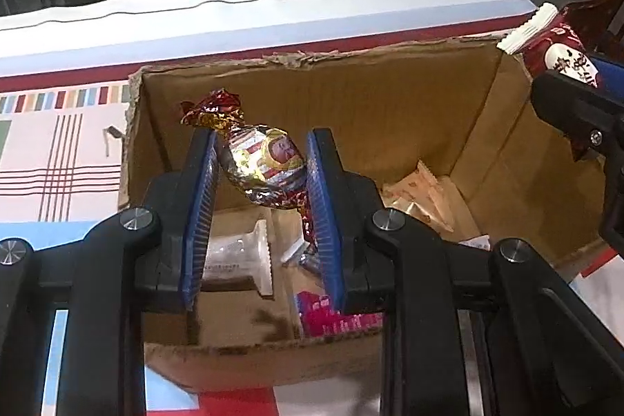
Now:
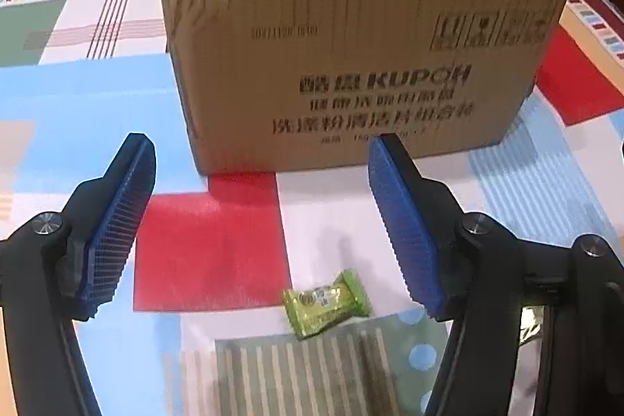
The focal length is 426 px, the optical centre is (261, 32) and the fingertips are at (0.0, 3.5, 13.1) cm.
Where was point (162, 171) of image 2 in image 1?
[151, 385]
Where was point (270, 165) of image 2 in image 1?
[266, 382]
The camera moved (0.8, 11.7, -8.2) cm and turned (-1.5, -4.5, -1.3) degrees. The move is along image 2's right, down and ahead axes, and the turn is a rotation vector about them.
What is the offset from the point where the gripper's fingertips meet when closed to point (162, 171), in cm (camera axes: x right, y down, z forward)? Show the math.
Same point in image 1: (151, 385)
Lens distortion: too large to triangulate
Depth ≈ 28.7 cm
Right of the camera ≈ -7.1 cm
Down from the camera ≈ 9.9 cm
From the fingertips = (right, down, depth) - fingertips = (-7.1, 9.9, 28.7) - (0.0, 3.5, 13.1) = (-7.1, 6.4, 15.6) cm
Between the fingers? no
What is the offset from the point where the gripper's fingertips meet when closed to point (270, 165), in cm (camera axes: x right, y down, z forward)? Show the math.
Same point in image 1: (266, 382)
Lens distortion: too large to triangulate
Depth ≈ 27.4 cm
Right of the camera ≈ 0.6 cm
Down from the camera ≈ 8.8 cm
From the fingertips = (right, down, depth) - fingertips = (0.6, 8.8, 27.4) - (0.0, 3.5, 13.1) = (0.6, 5.3, 14.3) cm
Between the fingers? no
